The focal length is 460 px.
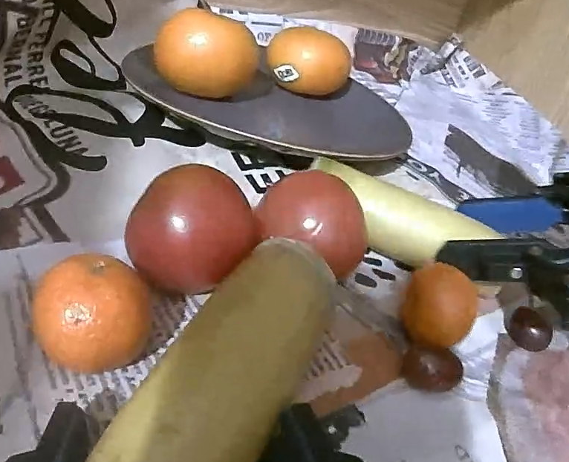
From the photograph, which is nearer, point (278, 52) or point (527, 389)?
point (527, 389)

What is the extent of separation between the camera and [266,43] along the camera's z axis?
0.427 metres

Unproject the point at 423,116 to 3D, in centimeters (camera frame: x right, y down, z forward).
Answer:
(13.4, -10.9, 41.0)

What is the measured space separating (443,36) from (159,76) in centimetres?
42.3

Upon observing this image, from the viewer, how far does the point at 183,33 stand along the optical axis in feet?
0.821

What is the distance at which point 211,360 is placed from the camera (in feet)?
0.349

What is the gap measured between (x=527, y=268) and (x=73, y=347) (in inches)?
6.64

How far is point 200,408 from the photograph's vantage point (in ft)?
0.312

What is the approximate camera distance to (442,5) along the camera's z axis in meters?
0.500

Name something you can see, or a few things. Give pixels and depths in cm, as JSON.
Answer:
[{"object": "small orange", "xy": [89, 313], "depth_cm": 11.4}]

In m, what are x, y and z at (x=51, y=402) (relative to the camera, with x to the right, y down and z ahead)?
(-0.066, 0.049, 0.112)

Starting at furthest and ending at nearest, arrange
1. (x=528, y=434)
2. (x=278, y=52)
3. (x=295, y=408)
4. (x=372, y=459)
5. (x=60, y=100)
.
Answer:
1. (x=278, y=52)
2. (x=60, y=100)
3. (x=528, y=434)
4. (x=372, y=459)
5. (x=295, y=408)

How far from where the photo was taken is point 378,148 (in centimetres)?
28.4

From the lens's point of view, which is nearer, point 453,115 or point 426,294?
point 426,294

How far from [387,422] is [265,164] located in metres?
0.155

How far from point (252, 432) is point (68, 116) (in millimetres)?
205

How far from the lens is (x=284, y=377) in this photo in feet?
0.382

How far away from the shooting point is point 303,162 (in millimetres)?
254
